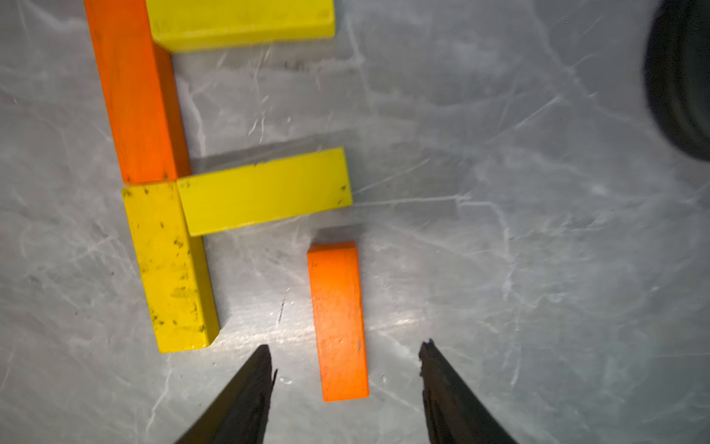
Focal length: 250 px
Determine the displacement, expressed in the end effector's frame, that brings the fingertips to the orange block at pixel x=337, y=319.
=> 0.3 inches left, 1.0 inches down and 1.7 inches forward
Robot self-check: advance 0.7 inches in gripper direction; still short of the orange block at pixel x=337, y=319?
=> Yes
